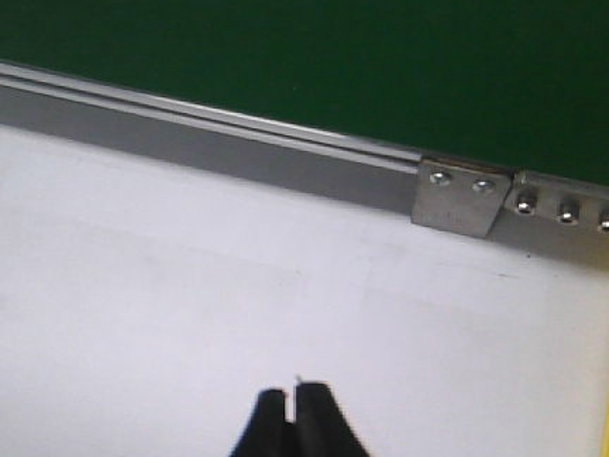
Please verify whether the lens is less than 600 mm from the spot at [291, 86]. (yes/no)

Yes

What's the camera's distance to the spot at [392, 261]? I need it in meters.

0.311 m.

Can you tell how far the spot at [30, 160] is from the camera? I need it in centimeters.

Roughly 34.5 cm from the viewpoint.

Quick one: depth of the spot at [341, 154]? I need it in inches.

Depth: 10.5 in.

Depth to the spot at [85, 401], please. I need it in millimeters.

Maybe 303 mm.

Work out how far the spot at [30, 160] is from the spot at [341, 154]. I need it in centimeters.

17.0 cm or so.

